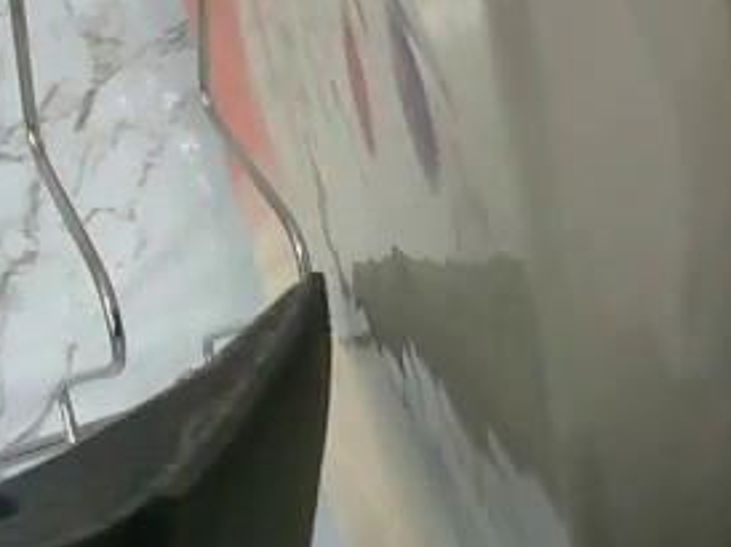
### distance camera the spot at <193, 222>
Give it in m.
0.26

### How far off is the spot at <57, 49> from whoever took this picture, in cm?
25

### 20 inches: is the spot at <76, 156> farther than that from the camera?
no

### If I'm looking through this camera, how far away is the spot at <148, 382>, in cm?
25

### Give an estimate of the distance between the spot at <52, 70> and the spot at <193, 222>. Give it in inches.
2

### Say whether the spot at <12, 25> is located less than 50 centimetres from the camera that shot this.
yes

